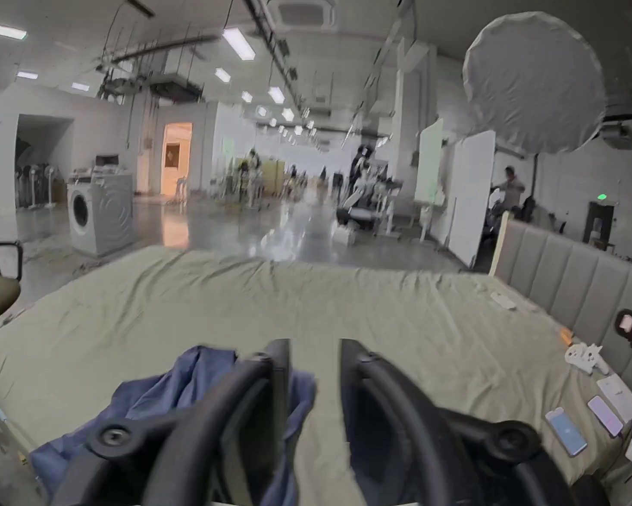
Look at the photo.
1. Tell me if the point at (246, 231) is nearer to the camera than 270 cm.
No
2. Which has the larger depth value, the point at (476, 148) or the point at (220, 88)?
point at (220, 88)
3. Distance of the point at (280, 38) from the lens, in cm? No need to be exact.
527
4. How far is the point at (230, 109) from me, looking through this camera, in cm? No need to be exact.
650
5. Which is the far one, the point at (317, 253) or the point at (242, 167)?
point at (242, 167)
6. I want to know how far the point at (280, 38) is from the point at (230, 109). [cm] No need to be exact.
271
